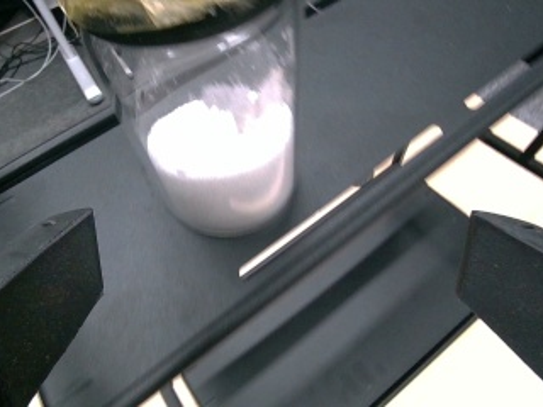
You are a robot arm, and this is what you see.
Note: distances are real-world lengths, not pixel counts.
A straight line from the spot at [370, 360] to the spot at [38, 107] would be 171.9 centimeters long.
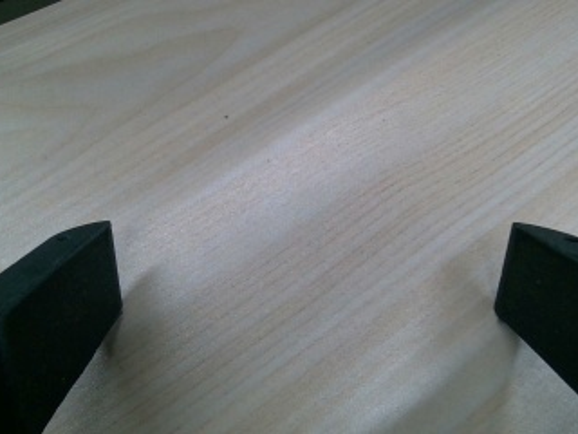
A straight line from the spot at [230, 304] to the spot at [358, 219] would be 4.7 centimeters long.
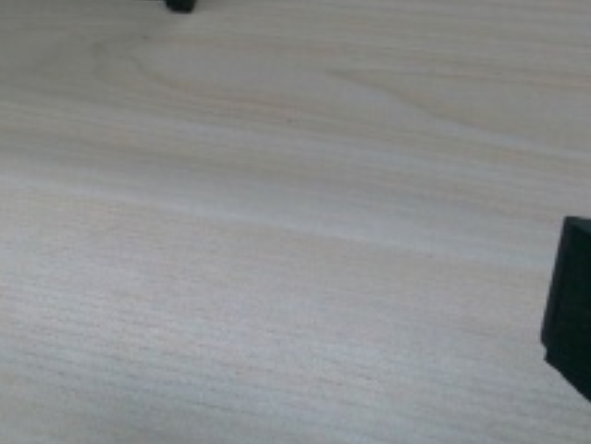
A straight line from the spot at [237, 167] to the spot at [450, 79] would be 11.1 centimeters long.
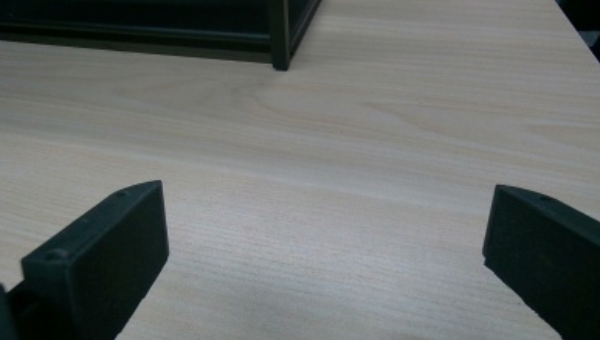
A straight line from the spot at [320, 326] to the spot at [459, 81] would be 24.1 centimeters long.
